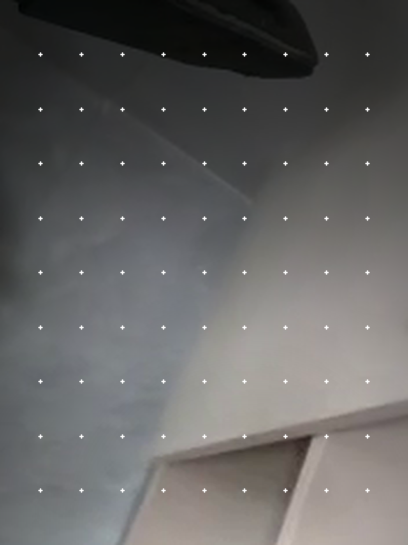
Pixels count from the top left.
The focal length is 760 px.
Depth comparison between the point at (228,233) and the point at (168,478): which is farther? The point at (228,233)
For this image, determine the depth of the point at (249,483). Approximately 834 millimetres
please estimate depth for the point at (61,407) Approximately 905 millimetres
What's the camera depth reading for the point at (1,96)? Approximately 990 millimetres
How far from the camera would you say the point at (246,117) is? Approximately 970 millimetres
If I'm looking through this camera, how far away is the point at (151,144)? Approximately 1061 millimetres
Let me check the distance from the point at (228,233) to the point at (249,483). Approximately 372 millimetres
